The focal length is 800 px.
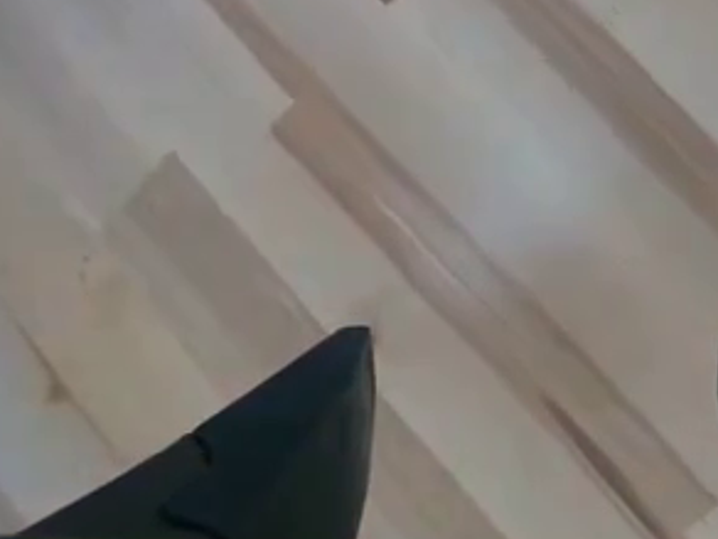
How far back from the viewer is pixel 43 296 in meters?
0.304

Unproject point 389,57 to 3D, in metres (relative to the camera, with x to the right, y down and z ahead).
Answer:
(0.010, -0.068, 0.255)

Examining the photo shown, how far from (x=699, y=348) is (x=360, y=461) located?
160mm

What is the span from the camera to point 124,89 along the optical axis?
29.0 centimetres

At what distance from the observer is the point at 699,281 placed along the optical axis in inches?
8.92

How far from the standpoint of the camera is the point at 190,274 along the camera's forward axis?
0.921ft

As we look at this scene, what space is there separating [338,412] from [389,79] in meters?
0.185

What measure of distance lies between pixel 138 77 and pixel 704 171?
7.55 inches

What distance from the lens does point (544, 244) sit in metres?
0.239

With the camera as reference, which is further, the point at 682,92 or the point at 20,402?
the point at 20,402

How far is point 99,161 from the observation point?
0.294 m

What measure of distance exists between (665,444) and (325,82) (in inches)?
6.06

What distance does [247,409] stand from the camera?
82 mm

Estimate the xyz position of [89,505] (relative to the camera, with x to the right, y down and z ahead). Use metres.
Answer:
(-0.020, 0.018, 0.066)

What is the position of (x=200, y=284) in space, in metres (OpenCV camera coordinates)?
(-0.051, 0.004, 0.280)

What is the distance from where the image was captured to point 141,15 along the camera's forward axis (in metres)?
0.288

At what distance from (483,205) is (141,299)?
122 mm

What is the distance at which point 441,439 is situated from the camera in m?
0.249

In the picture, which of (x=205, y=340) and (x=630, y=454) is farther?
(x=205, y=340)

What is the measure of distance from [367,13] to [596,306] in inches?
4.65
